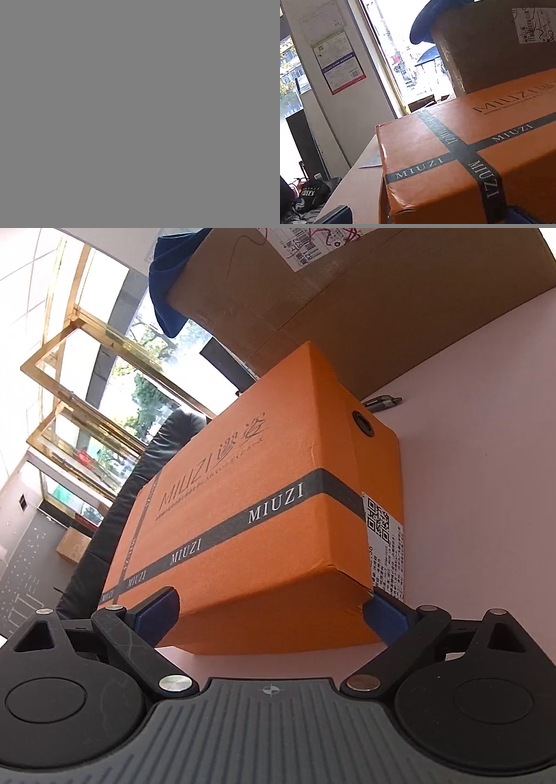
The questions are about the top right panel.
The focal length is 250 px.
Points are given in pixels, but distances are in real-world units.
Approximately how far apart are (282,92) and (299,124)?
48.0 cm

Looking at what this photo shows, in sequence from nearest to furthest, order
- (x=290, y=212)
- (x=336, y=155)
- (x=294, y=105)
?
(x=290, y=212) < (x=336, y=155) < (x=294, y=105)

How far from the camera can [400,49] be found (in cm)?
373.5

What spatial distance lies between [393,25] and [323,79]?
2164mm

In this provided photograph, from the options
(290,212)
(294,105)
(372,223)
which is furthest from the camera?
(294,105)

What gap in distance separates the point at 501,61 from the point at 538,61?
8.6cm

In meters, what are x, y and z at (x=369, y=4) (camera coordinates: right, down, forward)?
(-0.721, -1.625, 3.533)

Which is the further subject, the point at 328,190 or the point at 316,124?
the point at 316,124

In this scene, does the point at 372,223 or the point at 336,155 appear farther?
the point at 336,155

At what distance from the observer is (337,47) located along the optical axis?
1733 mm

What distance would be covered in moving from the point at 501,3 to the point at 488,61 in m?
0.13

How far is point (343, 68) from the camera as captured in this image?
5.789 ft

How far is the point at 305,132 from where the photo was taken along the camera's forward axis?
2.25 m

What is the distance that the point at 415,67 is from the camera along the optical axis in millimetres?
3807

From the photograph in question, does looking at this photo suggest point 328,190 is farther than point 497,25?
Yes

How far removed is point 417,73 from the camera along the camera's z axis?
382.2 centimetres

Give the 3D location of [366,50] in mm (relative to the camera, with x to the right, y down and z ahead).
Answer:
(-361, -441, 1743)

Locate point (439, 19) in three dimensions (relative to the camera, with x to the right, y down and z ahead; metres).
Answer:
(0.040, -0.183, 0.474)

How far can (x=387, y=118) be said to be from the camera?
6.038 ft

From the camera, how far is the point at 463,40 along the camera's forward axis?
47.9cm

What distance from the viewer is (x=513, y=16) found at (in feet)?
1.56

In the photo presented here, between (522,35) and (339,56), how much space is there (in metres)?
1.50

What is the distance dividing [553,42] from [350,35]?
1.50m
